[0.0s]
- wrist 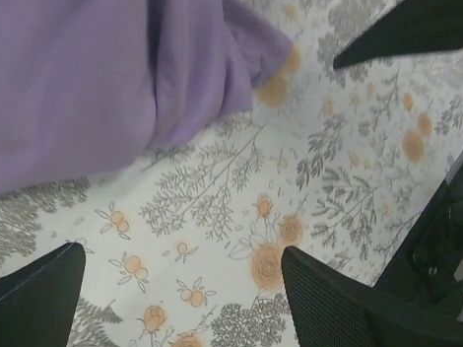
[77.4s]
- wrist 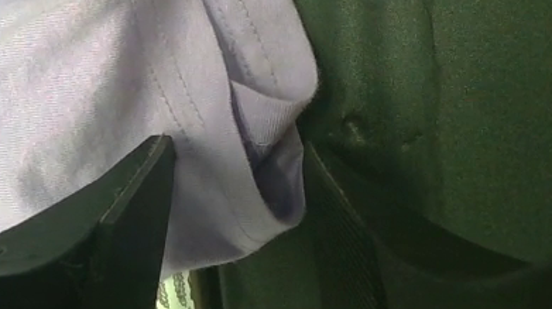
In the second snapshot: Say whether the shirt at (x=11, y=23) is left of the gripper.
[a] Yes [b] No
[a]
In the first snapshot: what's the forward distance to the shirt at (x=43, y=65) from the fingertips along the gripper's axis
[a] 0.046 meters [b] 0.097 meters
[b]
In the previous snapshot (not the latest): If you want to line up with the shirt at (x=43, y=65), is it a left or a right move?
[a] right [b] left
[b]
